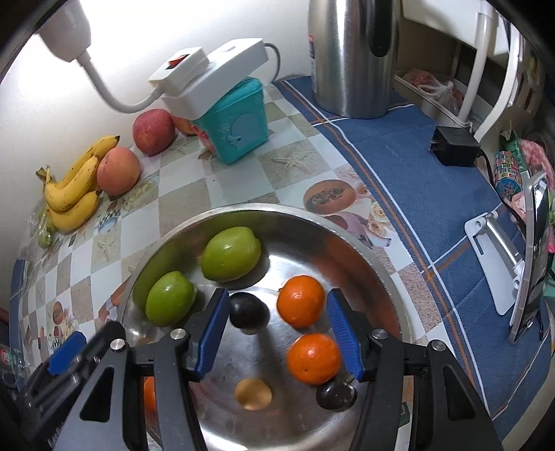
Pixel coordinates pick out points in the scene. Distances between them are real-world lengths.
Can you estimate how far the spot at x=347, y=286 is from the spot at x=258, y=71?
382 millimeters
Does the camera see the spot at x=177, y=397 at a greater distance than the spot at x=347, y=286? True or false?
false
If I'm looking through this camera, how far away is the spot at x=129, y=243?
211 millimeters
I'd like the distance from the camera to the spot at x=258, y=71.
300 millimeters
What's the camera's distance to the spot at x=249, y=223?
172 millimeters
Camera-to-spot at x=286, y=221 range?
164 millimeters
how far away is the spot at x=249, y=223 from the spot at x=177, y=397
141 millimeters
